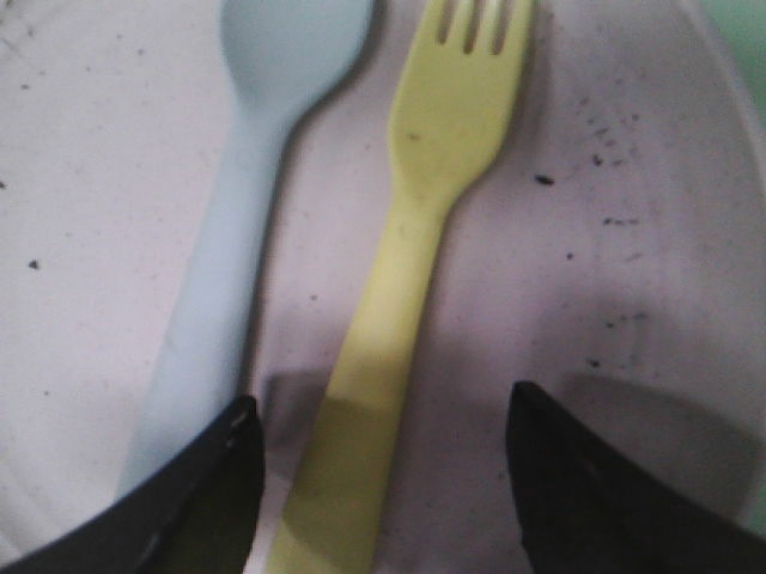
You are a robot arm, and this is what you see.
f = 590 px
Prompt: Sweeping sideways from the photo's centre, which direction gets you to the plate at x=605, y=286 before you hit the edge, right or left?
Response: Right.

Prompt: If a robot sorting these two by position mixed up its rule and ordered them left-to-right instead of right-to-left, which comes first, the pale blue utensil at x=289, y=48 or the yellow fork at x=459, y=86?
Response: The pale blue utensil.

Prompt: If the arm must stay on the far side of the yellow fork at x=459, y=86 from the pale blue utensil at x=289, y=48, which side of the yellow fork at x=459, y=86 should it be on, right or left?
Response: Right.

